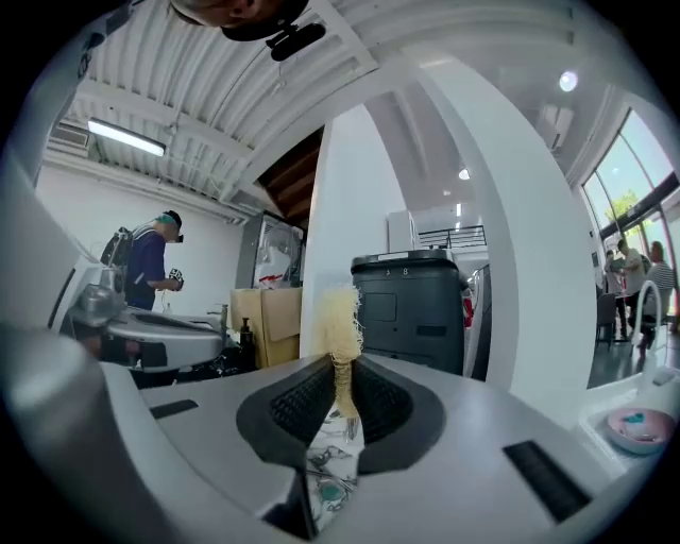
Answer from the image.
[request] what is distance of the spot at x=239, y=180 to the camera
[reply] approx. 2.01 m
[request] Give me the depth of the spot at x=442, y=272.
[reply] approx. 0.63 m
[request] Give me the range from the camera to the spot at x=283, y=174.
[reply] approx. 2.00 m
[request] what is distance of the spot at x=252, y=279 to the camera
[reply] approx. 1.51 m
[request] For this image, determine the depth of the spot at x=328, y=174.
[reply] approx. 1.05 m
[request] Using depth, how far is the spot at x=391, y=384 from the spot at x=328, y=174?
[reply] approx. 1.27 m
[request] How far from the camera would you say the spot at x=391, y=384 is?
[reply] approx. 0.06 m
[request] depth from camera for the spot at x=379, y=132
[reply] approx. 2.51 m
